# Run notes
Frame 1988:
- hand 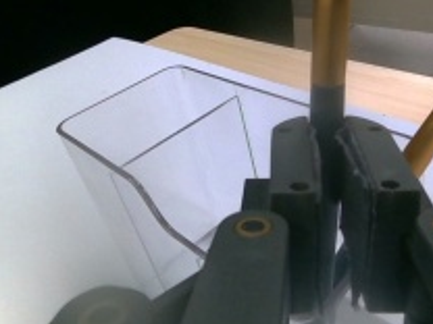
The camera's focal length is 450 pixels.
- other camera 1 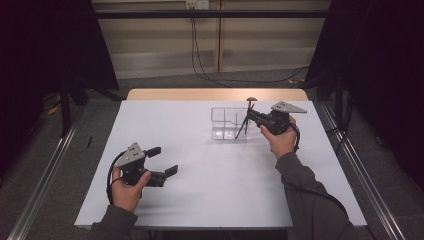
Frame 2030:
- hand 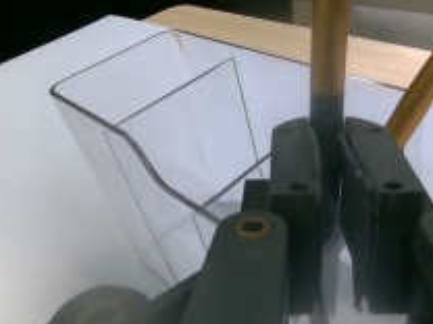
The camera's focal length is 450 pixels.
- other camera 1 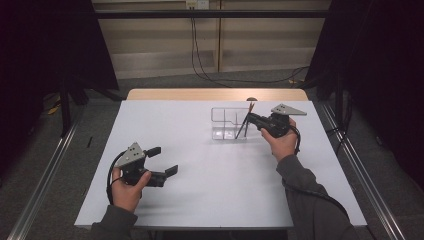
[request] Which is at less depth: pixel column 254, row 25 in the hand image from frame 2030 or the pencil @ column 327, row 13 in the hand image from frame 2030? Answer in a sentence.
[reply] Comparing pixel column 254, row 25 in the hand image from frame 2030 with the pencil @ column 327, row 13 in the hand image from frame 2030, the nearer to the camera is the pencil @ column 327, row 13 in the hand image from frame 2030.
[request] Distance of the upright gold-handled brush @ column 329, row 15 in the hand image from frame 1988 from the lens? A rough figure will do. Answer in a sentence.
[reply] The distance from the camera to the upright gold-handled brush @ column 329, row 15 in the hand image from frame 1988 comes out to 88 millimetres.
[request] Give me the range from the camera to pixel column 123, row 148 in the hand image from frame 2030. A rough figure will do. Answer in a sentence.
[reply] The camera is separated from pixel column 123, row 148 in the hand image from frame 2030 by 150 millimetres.
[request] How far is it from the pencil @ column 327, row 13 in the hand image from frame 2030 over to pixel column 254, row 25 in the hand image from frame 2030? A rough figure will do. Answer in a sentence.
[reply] From the pencil @ column 327, row 13 in the hand image from frame 2030 to pixel column 254, row 25 in the hand image from frame 2030 it is 428 millimetres.
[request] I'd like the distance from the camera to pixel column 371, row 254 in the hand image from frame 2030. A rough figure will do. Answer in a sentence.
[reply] Looking through the camera, pixel column 371, row 254 in the hand image from frame 2030 is about 75 millimetres away.
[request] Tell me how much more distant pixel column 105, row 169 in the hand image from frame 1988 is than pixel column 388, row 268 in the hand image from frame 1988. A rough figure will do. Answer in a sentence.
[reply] Along the viewing axis, pixel column 105, row 169 in the hand image from frame 1988 lies beyond pixel column 388, row 268 in the hand image from frame 1988 by 84 millimetres.
